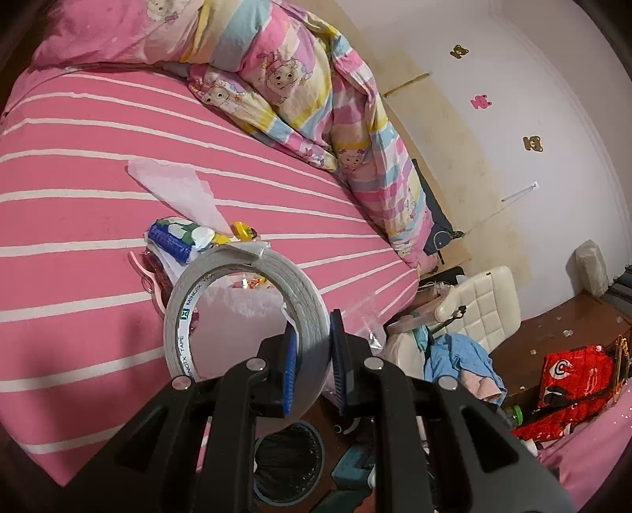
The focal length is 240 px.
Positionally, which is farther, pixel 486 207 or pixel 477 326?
pixel 486 207

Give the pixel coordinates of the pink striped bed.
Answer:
(79,221)

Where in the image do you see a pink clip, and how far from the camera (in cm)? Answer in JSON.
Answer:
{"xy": [148, 282], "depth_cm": 23.8}

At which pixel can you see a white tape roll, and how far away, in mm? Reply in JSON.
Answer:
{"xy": [221, 304], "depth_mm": 142}

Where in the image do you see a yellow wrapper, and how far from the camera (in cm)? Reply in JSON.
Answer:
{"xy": [241, 231], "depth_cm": 37.3}

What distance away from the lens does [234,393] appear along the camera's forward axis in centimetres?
6.3

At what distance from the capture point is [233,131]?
0.478 m

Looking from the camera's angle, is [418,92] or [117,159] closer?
[117,159]

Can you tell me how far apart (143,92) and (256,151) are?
30.4cm

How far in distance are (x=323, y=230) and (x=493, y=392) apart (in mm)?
1079

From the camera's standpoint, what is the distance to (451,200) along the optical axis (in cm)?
157.7

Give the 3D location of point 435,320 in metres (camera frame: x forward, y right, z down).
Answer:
(0.803, 0.449, 0.235)

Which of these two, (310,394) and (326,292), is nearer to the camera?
(310,394)

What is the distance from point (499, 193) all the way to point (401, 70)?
135.7 cm

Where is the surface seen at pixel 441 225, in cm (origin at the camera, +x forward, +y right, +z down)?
(144.9, 84.7, -21.4)

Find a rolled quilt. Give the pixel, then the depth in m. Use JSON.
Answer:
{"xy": [300, 91], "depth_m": 0.479}

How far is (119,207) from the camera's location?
22.9 cm

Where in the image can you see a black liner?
(284,466)

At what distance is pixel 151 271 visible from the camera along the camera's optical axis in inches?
9.65

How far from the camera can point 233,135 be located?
472 mm

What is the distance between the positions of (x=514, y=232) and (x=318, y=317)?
6.351 ft

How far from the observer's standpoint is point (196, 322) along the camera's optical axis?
13.6cm

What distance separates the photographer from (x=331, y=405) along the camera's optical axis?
1.078m
